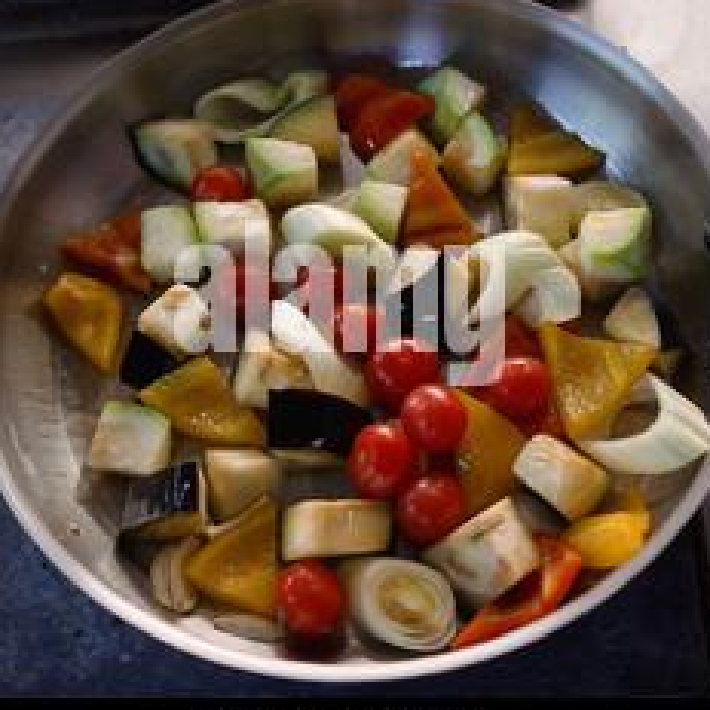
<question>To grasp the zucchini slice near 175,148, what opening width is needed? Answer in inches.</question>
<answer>1.1 inches</answer>
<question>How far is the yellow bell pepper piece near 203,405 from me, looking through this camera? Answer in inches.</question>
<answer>27.8 inches</answer>
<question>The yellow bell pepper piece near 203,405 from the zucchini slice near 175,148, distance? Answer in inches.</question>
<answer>4.9 inches</answer>
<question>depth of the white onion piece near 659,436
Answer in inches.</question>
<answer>26.5 inches</answer>
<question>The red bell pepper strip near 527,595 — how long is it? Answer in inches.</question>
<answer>2.2 inches</answer>
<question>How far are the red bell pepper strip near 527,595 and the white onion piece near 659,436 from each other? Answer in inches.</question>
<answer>3.0 inches</answer>
